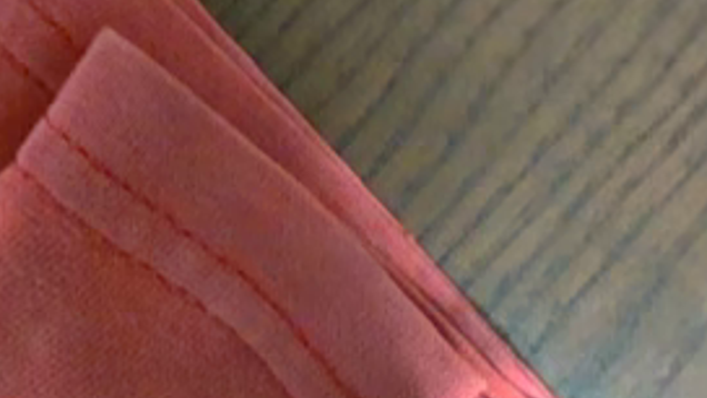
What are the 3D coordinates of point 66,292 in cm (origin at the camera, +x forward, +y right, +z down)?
(10.7, -3.8, 1.2)

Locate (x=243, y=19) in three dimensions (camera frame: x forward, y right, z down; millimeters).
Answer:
(111, -15, -24)

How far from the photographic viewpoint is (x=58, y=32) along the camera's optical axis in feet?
0.346

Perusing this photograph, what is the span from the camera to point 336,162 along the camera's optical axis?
11.3cm

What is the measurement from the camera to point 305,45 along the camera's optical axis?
113mm

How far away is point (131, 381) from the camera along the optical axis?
0.353ft

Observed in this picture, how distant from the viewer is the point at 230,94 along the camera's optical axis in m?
0.110

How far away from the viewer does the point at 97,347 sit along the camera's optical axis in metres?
0.107

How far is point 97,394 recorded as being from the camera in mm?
107

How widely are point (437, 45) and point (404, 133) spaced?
13 millimetres

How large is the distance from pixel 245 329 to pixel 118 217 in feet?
0.073

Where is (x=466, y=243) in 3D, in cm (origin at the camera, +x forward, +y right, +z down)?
(11.7, 1.5, 0.6)

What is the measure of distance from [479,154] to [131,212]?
0.047 m

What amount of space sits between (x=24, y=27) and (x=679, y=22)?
8.7cm

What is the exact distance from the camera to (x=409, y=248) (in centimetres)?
11.5

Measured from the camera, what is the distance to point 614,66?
11.9 cm

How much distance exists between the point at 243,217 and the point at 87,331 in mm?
25
